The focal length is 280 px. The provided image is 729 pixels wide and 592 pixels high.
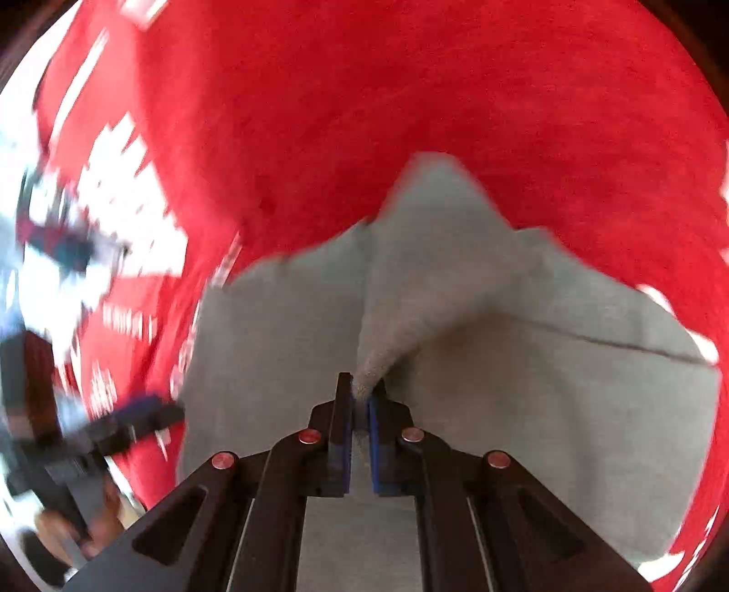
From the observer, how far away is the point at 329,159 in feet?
0.514

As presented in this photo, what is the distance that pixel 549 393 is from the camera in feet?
0.414

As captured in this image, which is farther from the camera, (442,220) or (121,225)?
(121,225)

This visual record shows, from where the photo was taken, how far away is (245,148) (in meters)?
0.161

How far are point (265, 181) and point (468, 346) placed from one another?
0.182 m

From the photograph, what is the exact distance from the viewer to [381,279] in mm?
159

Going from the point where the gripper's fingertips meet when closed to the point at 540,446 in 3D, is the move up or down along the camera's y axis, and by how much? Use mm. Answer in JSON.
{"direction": "down", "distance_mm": 39}

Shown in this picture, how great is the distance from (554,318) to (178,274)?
0.509 metres

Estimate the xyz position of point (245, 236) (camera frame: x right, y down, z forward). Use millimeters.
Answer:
(-113, -76, 264)

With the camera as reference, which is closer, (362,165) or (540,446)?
(540,446)

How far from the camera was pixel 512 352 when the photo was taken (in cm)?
14.4

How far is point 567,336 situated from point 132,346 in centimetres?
58.2

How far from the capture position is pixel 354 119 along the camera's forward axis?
0.128m

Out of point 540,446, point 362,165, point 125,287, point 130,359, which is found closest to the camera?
point 540,446

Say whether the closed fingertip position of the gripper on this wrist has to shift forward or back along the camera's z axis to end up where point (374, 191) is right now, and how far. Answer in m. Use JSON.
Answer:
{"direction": "forward", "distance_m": 0.043}

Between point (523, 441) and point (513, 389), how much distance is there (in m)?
0.031

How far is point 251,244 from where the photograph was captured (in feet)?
0.898

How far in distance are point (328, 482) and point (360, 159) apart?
0.531 feet

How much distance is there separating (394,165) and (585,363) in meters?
0.162

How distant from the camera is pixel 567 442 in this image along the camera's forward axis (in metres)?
0.111

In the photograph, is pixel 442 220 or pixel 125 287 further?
pixel 125 287

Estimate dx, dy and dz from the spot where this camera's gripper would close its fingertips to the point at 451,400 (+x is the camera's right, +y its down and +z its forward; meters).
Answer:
(0.053, 0.015, 0.019)

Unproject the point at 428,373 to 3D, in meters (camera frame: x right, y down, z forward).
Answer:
(0.043, 0.037, 0.159)

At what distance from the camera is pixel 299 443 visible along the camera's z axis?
71mm

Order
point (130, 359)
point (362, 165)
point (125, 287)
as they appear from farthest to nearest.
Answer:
point (125, 287) → point (130, 359) → point (362, 165)

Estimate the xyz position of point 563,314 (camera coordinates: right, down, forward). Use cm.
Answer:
(12.1, 0.2, 13.2)

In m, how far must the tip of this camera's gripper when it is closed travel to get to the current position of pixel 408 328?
0.041
